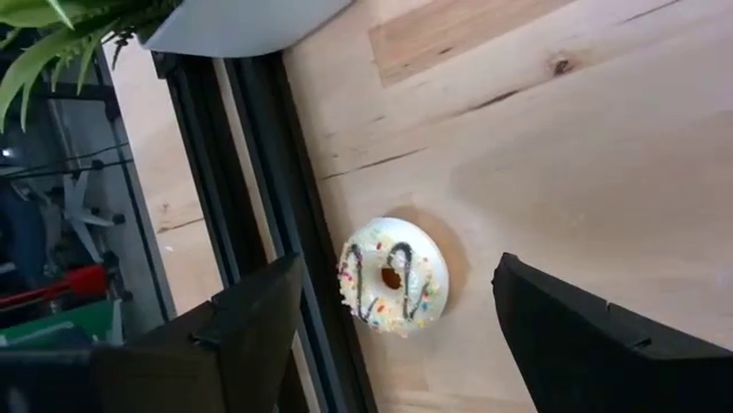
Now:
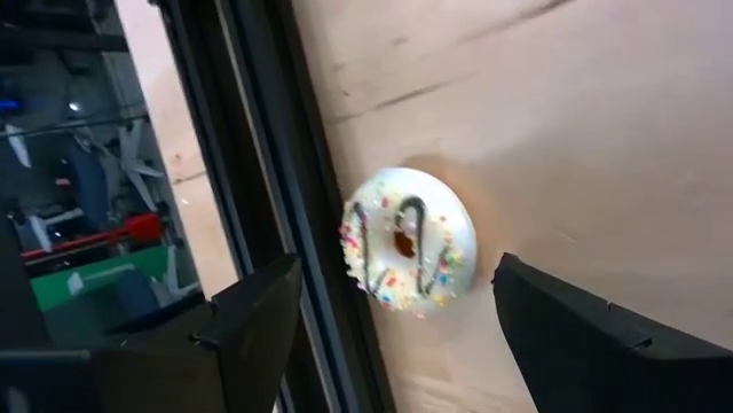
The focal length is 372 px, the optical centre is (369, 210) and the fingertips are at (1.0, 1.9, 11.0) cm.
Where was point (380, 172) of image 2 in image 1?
[373, 221]
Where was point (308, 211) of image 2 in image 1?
[305, 251]
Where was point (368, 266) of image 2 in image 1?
[360, 296]
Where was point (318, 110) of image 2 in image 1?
[312, 169]
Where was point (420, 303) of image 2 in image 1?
[405, 326]
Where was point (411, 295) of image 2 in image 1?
[397, 319]
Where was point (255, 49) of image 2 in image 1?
[261, 121]
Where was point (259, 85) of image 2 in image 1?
[263, 146]
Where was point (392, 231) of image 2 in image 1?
[382, 268]
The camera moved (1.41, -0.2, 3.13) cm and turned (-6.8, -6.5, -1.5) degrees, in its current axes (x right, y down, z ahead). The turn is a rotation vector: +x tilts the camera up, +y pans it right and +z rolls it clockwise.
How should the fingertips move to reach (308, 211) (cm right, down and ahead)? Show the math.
Same point in image 1: (305, 251)
Lens distortion: small
Without the rotation = (305, 251) rotated by (6.8, 6.5, 1.5) degrees = (348, 205)
Parallax in x = 348 - 308 = 40 px
Pixels from centre = 348 - 369 = -21 px
Depth = (focal length * move right - pixels from centre * move ahead) / parallax = (372 * 1.41 - (-21) * 3.13) / 40 = (524.52 - (-65.73)) / 40 = 590.25 / 40 = 14.8 cm
Right of the camera = (x - centre x) * depth / focal length = (308 - 369) * 14.8 / 372 = -2.4 cm
Down from the camera = (y - centre y) * depth / focal length = (211 - 210) * 14.8 / 372 = 0.0 cm
From the fingertips = (right, down, depth) - fingertips = (-2.4, 0.0, 14.8) - (1.0, 1.9, 11.0) = (-3.4, -1.9, 3.8) cm
If I closed now, would that point be between the fingertips? no
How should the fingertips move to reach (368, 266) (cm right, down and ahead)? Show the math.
Same point in image 1: (360, 296)
Lens distortion: small
Without the rotation = (360, 296) rotated by (6.8, 6.5, 1.5) degrees = (400, 251)
Parallax in x = 400 - 368 = 32 px
Pixels from centre = 400 - 369 = 31 px
Depth = (focal length * move right - pixels from centre * move ahead) / parallax = (372 * 1.41 - 31 * 3.13) / 32 = (524.52 - 97.03) / 32 = 427.49 / 32 = 13.4 cm
Right of the camera = (x - centre x) * depth / focal length = (368 - 369) * 13.4 / 372 = 0.0 cm
Down from the camera = (y - centre y) * depth / focal length = (266 - 210) * 13.4 / 372 = 2.0 cm
From the fingertips = (right, down, depth) - fingertips = (0.0, 2.0, 13.4) - (1.0, 1.9, 11.0) = (-1.0, 0.1, 2.4) cm
If I closed now, would that point be between the fingertips? no
